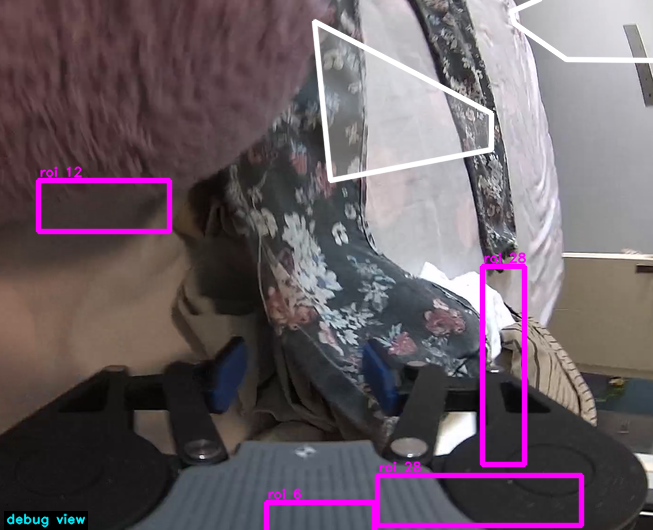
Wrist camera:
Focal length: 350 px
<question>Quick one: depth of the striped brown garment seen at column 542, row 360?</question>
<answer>0.208 m</answer>
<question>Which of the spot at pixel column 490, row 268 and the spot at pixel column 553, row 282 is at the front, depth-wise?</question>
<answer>the spot at pixel column 490, row 268</answer>
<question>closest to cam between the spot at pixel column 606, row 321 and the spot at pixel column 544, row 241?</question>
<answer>the spot at pixel column 544, row 241</answer>
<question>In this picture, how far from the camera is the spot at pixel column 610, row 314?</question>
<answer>1.439 m</answer>
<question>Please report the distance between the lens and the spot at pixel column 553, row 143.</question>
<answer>1.470 m</answer>
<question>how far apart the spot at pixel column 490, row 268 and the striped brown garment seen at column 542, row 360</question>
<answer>0.308 m</answer>
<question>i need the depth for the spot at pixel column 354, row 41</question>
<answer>0.266 m</answer>
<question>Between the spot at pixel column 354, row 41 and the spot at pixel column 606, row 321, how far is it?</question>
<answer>2.004 m</answer>
